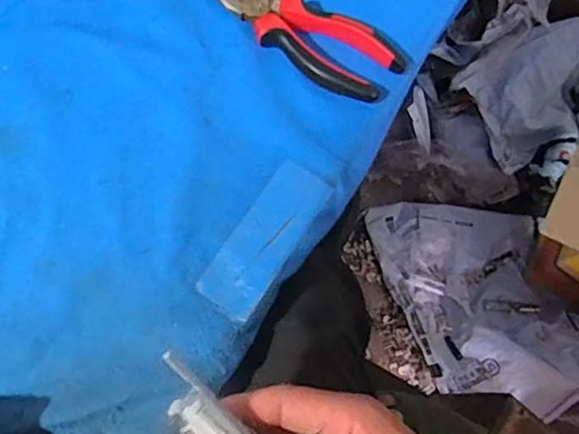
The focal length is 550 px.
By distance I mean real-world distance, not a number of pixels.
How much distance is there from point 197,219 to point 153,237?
32 mm

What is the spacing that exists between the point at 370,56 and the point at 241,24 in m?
0.101

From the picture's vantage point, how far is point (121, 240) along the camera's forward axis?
370mm

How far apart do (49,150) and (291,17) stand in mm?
203

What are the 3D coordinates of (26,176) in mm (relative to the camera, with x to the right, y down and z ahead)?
(-186, -29, 379)

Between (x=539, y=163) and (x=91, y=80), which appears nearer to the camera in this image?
(x=91, y=80)

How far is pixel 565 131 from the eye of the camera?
98.1 cm

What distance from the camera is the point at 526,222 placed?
1.033 m

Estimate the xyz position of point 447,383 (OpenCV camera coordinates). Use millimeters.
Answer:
(261, 276, 945)

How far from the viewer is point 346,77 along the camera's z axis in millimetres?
407

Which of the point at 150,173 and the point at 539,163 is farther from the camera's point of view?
the point at 539,163

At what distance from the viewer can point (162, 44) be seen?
415mm

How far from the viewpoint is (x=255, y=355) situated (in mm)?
384

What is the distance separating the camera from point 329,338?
393mm

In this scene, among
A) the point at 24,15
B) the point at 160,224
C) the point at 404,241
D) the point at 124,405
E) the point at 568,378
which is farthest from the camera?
the point at 404,241

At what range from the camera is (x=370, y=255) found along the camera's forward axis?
1022mm

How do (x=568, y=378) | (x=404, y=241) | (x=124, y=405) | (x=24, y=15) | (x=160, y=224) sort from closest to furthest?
1. (x=124, y=405)
2. (x=160, y=224)
3. (x=24, y=15)
4. (x=568, y=378)
5. (x=404, y=241)

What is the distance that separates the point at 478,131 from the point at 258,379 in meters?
0.746

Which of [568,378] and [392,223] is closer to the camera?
[568,378]

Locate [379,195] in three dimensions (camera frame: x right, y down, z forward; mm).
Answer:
(171, -42, 1074)

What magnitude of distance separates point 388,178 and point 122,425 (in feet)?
2.696

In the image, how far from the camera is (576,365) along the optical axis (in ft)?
2.975

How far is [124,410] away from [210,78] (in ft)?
0.781
